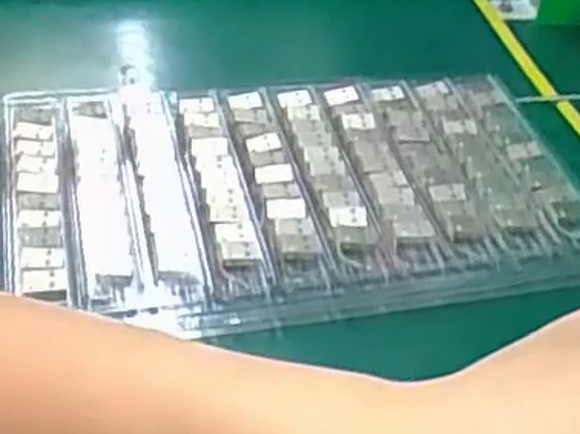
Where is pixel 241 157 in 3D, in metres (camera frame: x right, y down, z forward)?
(-0.024, -0.030, 0.454)

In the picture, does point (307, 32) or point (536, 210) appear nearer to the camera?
point (536, 210)

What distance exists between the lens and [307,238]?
418 millimetres

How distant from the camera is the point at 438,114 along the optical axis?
0.50 m

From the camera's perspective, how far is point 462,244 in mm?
425

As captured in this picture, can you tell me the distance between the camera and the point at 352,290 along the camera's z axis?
400 mm

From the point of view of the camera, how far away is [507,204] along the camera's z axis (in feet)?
1.47

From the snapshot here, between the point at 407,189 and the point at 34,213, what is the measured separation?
0.18 m

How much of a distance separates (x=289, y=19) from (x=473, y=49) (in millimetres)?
125

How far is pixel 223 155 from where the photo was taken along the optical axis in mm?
452

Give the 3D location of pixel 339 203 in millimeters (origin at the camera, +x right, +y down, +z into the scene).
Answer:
(24, -7, 435)

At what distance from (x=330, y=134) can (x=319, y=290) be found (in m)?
0.11

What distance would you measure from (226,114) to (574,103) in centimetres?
22.5

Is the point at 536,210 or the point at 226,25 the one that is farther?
the point at 226,25

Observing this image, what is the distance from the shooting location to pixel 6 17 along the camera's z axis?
605mm

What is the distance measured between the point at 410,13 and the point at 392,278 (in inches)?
9.99

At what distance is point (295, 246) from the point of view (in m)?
0.41

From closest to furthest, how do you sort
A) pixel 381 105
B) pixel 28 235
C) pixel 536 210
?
pixel 28 235 → pixel 536 210 → pixel 381 105

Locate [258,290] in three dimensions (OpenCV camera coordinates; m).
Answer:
(-0.014, 0.032, 0.396)

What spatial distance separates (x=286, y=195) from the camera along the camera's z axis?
1.440ft

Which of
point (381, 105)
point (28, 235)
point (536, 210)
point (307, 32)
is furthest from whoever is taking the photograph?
point (307, 32)

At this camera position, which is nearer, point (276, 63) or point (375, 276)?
point (375, 276)

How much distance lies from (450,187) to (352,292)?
0.09 meters
